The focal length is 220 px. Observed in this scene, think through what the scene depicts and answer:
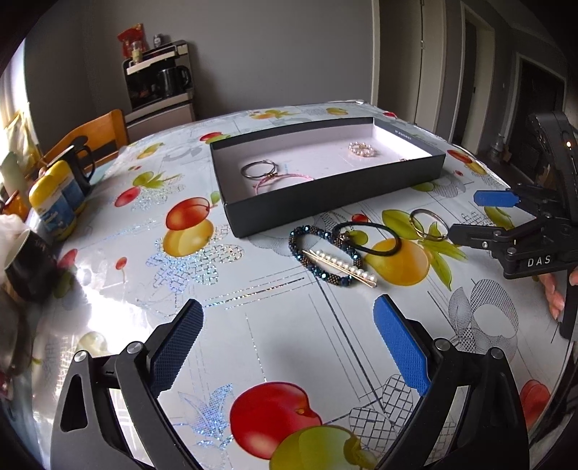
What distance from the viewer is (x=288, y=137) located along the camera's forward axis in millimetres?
324

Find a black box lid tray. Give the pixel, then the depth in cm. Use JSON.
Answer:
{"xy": [325, 197], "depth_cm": 21.0}

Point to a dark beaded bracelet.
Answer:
(317, 270)

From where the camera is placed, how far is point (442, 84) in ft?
4.57

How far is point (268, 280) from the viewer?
17.1 cm

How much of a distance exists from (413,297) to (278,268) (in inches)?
4.40

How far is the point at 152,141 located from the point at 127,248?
1.408ft

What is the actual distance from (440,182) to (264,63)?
135.6 cm

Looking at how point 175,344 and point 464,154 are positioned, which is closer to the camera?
point 175,344

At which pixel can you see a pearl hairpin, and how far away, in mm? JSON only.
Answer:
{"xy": [343, 266], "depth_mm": 166}

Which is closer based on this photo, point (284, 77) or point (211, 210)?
point (211, 210)

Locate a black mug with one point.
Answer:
(81,163)

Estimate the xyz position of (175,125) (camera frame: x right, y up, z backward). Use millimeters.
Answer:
(-555, 554, -885)

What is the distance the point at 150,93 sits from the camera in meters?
0.91

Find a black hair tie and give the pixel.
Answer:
(369, 239)

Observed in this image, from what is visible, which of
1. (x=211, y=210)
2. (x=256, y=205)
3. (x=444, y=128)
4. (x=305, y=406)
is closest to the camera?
(x=305, y=406)

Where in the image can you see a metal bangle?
(428,224)

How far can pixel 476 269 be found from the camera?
157 mm

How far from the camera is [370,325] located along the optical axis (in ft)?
0.46

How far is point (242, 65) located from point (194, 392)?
59.57 inches

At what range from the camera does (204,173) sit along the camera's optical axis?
1.003ft

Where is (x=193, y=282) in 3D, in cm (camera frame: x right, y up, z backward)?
(-8.1, -3.6, -17.3)

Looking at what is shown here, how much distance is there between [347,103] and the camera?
0.60 metres
